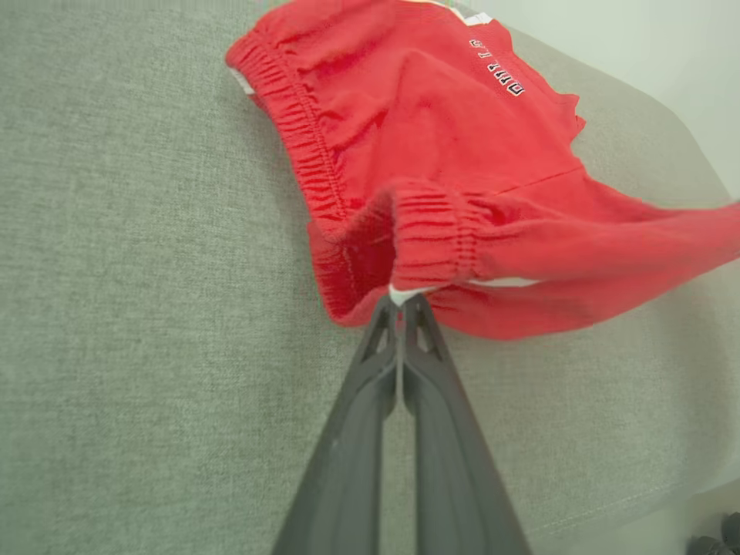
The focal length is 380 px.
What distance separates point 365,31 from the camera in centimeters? 23.4 centimetres
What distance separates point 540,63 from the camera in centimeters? 37.8 centimetres
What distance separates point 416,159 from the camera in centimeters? 21.4 centimetres
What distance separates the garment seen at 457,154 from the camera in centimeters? 23.6 centimetres
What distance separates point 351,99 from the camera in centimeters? 20.4 centimetres
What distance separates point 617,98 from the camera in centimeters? 43.0 centimetres
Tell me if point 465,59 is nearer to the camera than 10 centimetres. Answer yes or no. No
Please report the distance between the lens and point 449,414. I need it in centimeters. 6.8 centimetres
